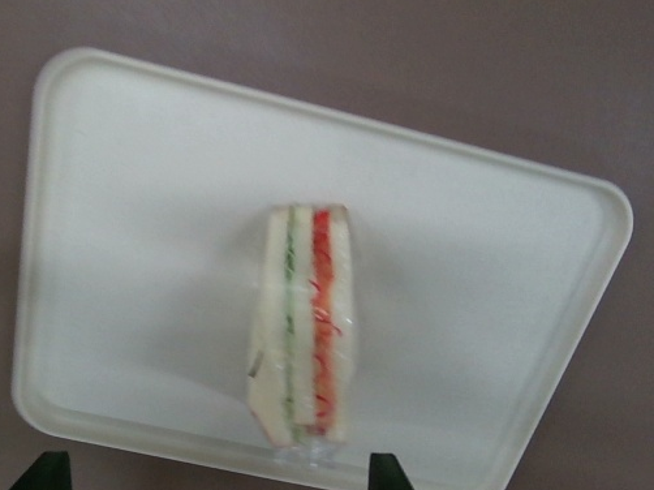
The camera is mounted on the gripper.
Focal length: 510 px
distant one of the cream tray, the sandwich: The cream tray
the cream tray len: 388 mm
the sandwich at (304, 326) / the cream tray at (141, 237) distance: 128 mm
the cream tray span across: 271 mm
